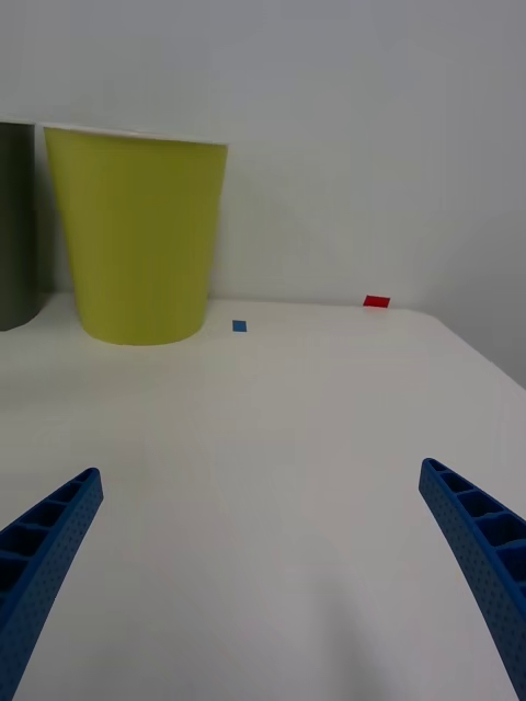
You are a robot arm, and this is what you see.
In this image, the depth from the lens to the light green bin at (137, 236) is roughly 0.451 m.
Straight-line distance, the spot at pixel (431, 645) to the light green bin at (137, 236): 0.421 m.
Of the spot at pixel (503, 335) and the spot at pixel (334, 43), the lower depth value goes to the spot at pixel (334, 43).
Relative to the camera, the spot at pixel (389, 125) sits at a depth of 0.598 m.
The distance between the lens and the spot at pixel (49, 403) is 0.394 m.
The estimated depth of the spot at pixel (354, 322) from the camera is 0.659 m.
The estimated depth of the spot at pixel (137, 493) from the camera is 0.308 m.
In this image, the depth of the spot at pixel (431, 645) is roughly 0.232 m.
